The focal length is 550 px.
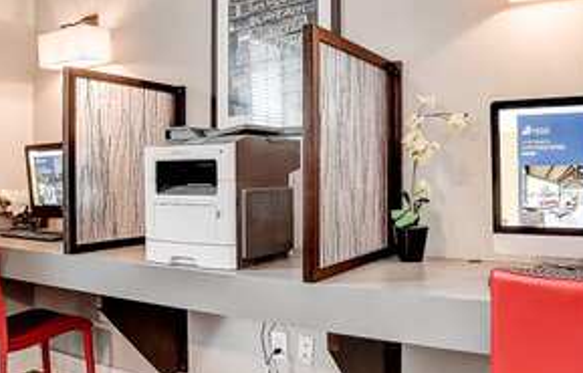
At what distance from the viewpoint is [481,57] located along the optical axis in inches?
74.6

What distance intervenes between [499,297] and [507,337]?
0.09m

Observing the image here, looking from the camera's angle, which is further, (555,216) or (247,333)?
(247,333)

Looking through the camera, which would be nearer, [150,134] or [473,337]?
[473,337]

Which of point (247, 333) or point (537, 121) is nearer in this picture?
point (537, 121)

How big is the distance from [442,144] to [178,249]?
1018mm

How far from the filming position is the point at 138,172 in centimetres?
252

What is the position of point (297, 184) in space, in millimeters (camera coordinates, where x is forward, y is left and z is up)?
(2338, -35, 11)

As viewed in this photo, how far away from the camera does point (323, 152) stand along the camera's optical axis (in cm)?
161

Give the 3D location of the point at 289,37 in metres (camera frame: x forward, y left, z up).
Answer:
(2.34, 0.00, 0.65)

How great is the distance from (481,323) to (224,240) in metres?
0.85

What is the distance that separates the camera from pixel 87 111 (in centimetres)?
229

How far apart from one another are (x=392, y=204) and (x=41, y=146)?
1.99m

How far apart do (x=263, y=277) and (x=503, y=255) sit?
2.55 ft

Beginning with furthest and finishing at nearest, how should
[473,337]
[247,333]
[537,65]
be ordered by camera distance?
[247,333]
[537,65]
[473,337]

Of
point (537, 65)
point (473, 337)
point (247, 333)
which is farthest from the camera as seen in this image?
point (247, 333)

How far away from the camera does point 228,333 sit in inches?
98.3

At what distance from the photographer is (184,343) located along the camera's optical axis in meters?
2.64

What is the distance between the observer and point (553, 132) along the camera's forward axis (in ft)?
4.95

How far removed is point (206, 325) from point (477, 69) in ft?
5.36

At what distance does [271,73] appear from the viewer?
7.88 ft

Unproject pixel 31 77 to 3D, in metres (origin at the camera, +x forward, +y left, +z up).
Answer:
(3.40, 1.55, 0.66)

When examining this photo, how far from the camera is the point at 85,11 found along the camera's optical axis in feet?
10.4
